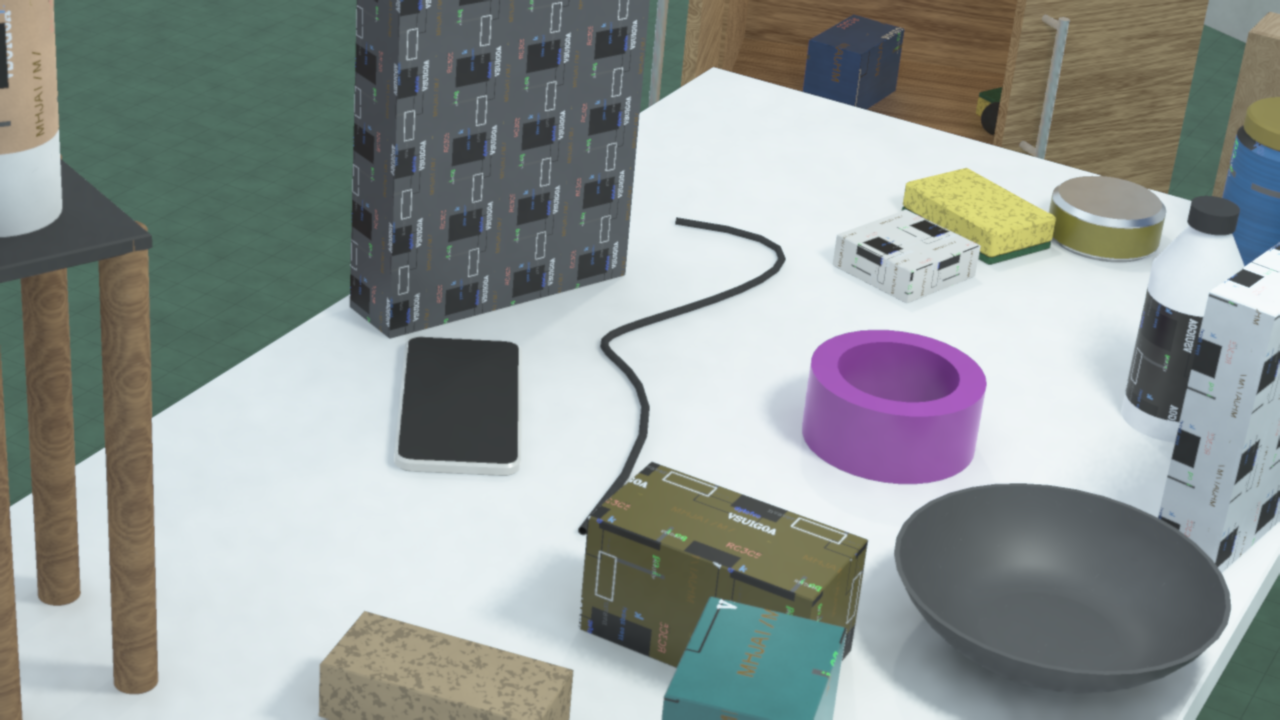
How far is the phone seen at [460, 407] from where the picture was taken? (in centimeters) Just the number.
141

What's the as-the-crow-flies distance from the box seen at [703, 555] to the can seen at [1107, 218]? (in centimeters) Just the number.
62

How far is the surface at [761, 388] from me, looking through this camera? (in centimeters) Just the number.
148

